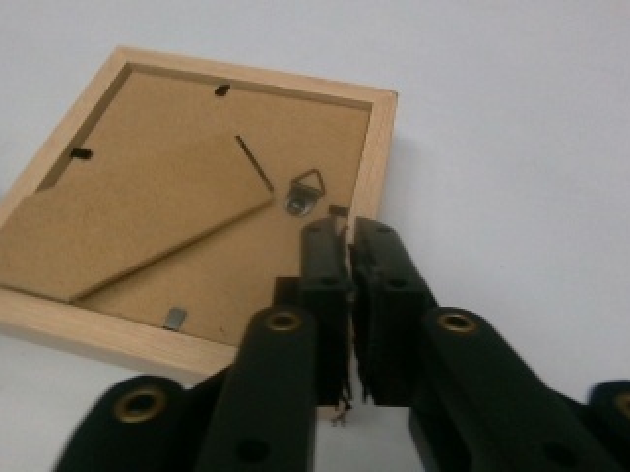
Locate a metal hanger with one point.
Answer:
(310,193)

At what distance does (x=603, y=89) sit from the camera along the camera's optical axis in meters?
0.218

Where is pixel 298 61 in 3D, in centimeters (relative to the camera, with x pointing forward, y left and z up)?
(22.0, 0.9, 9.0)

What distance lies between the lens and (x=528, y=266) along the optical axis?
16.4cm

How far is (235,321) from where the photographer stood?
0.102 m

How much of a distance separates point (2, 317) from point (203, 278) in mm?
52

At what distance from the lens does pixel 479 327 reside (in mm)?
69

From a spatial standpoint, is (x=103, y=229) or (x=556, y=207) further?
(x=556, y=207)

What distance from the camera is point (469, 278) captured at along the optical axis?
16.0cm

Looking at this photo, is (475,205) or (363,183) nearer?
(363,183)

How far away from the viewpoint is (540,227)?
0.567 ft

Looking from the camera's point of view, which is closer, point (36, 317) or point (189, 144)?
point (36, 317)

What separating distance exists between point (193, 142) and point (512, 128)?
0.146 meters

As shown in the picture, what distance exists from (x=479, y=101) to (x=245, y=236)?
0.489ft

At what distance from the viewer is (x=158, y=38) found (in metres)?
0.225

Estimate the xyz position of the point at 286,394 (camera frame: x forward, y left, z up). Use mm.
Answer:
(56, 4, -21)

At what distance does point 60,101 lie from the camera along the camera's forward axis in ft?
0.649

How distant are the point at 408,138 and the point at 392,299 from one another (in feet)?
0.447
